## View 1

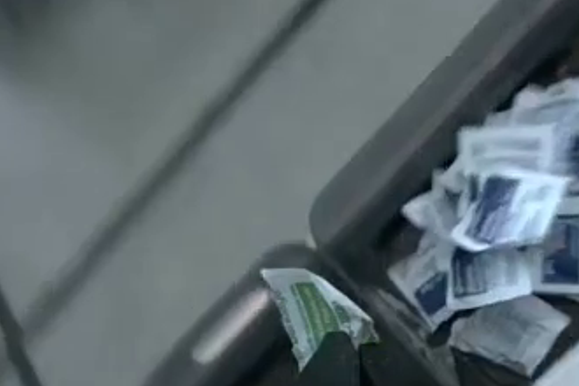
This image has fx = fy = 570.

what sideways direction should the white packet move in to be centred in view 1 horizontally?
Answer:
Left.
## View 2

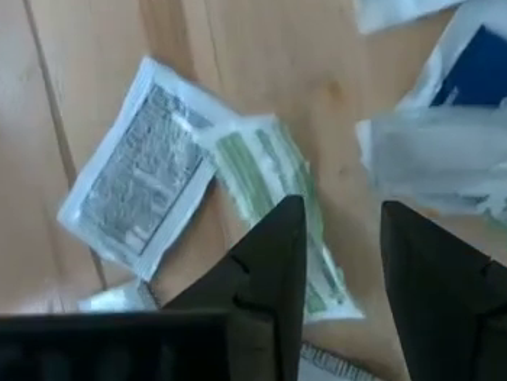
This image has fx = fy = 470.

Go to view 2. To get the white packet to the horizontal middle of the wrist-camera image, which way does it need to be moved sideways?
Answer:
Right.
